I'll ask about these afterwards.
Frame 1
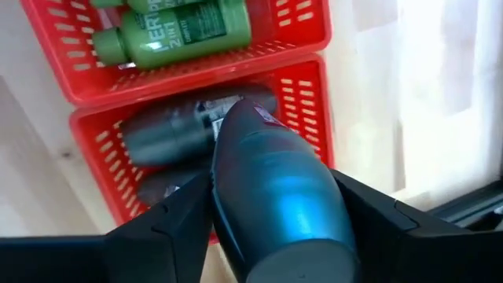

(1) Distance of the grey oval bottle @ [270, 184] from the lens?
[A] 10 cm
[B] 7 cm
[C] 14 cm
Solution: [B]
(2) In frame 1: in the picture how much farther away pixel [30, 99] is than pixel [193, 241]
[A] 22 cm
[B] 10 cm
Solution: [B]
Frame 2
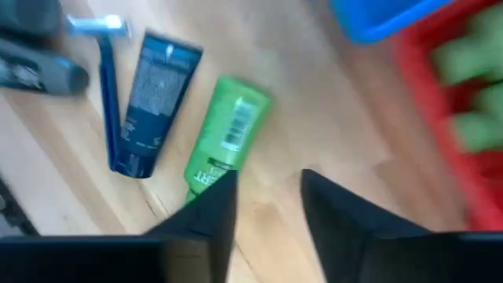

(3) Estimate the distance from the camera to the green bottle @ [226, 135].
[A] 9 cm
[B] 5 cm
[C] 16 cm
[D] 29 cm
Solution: [C]
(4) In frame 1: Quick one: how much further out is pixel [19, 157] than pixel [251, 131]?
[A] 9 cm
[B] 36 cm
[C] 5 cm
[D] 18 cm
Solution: [A]
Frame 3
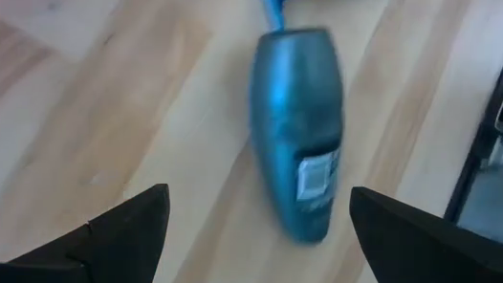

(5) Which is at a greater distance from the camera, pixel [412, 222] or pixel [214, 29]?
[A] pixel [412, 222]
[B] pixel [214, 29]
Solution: [B]
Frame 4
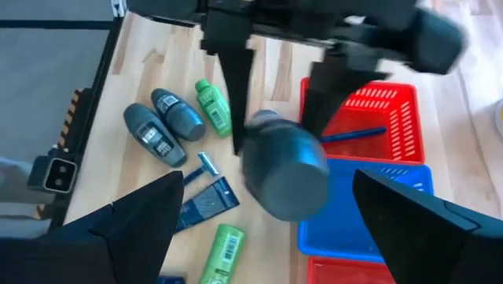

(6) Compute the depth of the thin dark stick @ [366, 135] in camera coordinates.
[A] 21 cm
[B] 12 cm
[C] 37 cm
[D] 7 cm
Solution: [C]
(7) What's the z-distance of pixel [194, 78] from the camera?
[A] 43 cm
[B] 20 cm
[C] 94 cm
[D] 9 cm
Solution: [A]
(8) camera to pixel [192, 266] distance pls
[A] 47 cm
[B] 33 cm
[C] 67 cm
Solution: [B]
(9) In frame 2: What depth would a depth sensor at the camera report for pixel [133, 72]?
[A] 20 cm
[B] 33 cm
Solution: [A]
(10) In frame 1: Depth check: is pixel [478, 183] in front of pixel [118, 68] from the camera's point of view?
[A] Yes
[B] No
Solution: [B]
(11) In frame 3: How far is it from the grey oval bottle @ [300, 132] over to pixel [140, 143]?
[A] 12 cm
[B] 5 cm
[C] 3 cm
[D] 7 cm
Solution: [D]
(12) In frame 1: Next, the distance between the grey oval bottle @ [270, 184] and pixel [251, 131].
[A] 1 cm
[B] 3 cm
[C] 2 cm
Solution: [B]
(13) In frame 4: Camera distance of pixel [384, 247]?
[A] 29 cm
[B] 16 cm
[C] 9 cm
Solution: [C]
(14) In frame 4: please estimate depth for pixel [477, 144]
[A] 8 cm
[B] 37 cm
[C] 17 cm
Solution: [B]
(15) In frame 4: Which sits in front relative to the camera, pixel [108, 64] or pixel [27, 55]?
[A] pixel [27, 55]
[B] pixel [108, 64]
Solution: [B]
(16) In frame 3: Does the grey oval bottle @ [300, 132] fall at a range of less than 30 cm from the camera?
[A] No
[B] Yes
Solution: [B]
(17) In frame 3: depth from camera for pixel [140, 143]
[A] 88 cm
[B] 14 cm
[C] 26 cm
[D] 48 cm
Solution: [B]
